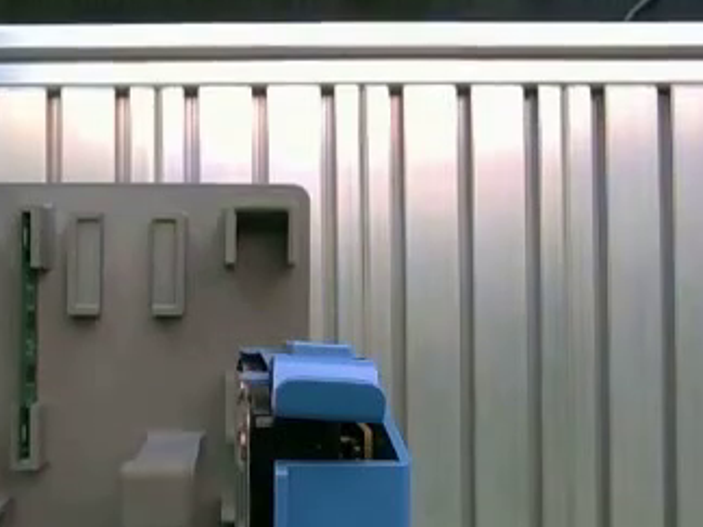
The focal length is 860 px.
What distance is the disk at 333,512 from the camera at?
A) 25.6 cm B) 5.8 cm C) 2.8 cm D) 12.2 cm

D

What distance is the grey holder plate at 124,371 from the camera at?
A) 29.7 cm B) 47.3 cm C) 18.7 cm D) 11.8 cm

B

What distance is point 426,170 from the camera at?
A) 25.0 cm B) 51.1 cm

B

